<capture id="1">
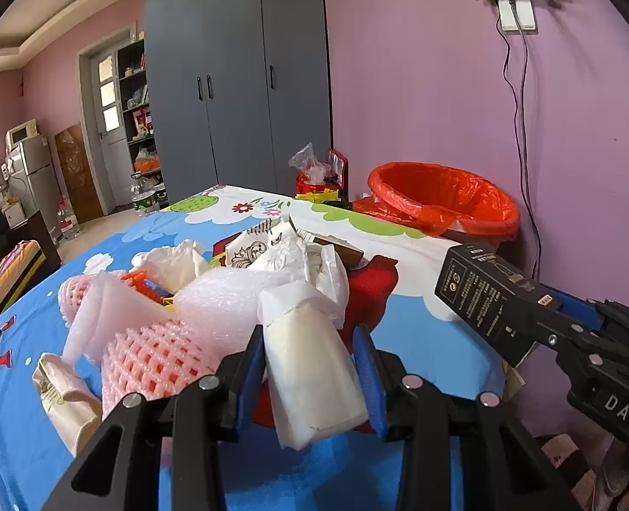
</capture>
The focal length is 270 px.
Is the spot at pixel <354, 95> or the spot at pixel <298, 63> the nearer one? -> the spot at pixel <354, 95>
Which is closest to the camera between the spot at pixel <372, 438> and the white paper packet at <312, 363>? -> the white paper packet at <312, 363>
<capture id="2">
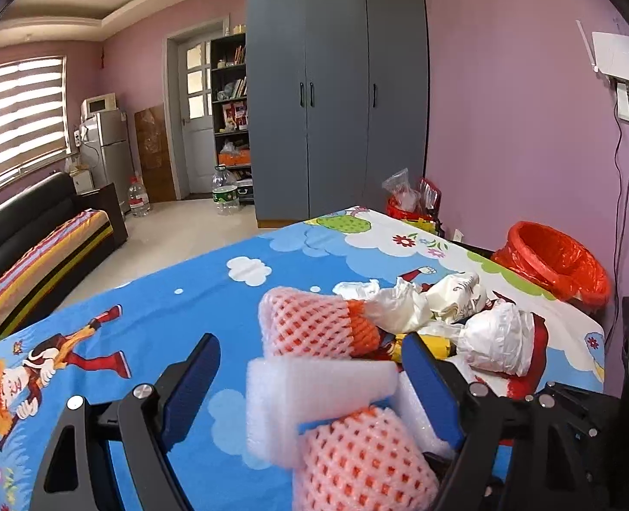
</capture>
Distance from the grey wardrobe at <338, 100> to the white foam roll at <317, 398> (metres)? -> 1.747 m
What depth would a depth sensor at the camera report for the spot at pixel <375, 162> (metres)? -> 1.688 m
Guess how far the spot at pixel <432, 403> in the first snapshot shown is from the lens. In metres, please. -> 0.064 m
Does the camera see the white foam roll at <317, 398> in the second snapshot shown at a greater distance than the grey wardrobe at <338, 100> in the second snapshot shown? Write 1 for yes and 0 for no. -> 0
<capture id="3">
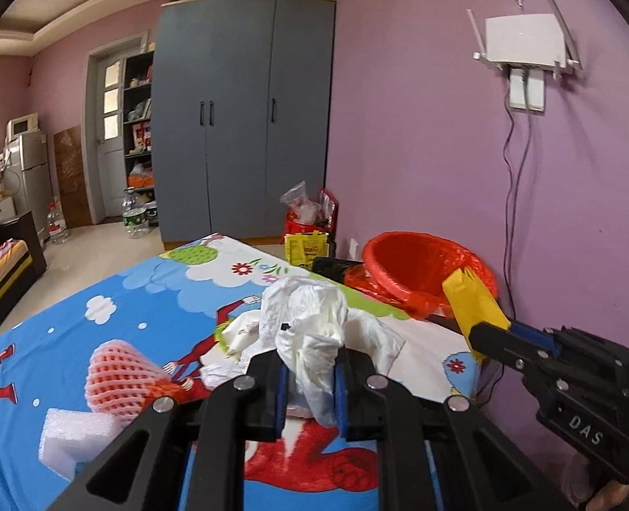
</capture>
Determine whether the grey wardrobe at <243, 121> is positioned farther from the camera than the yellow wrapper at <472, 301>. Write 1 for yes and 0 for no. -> 1
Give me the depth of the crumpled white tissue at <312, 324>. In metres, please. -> 0.094 m
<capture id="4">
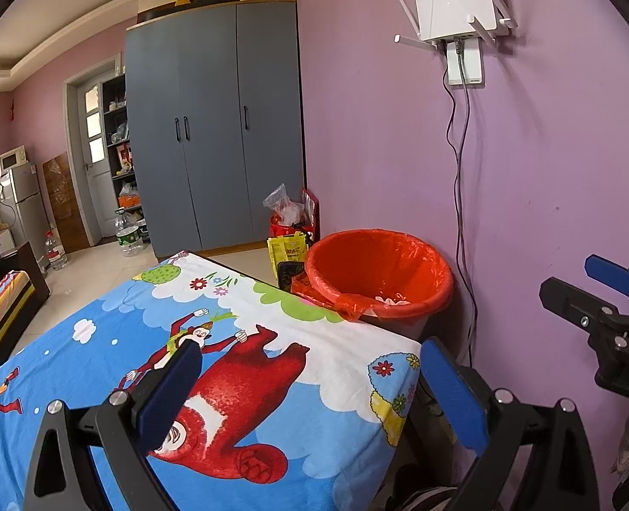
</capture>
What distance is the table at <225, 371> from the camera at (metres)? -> 0.301 m
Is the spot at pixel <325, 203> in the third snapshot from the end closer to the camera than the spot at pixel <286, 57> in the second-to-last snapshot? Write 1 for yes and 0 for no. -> 0
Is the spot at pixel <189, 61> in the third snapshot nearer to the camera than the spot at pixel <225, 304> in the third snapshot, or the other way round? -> the spot at pixel <225, 304> in the third snapshot
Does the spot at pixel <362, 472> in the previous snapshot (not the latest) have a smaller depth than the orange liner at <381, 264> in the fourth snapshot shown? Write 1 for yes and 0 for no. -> 1
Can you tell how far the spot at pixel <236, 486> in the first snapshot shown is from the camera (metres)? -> 0.103 m
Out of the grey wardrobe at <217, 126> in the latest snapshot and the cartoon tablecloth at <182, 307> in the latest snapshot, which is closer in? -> the cartoon tablecloth
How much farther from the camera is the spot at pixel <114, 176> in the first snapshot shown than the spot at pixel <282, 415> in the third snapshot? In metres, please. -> 2.346 m
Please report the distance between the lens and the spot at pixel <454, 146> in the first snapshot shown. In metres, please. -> 0.545 m
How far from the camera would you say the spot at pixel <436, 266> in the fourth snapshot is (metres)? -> 0.466 m
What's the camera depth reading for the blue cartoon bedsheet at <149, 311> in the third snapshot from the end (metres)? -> 0.295 m
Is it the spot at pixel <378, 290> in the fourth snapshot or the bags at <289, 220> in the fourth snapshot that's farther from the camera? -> the bags at <289, 220> in the fourth snapshot
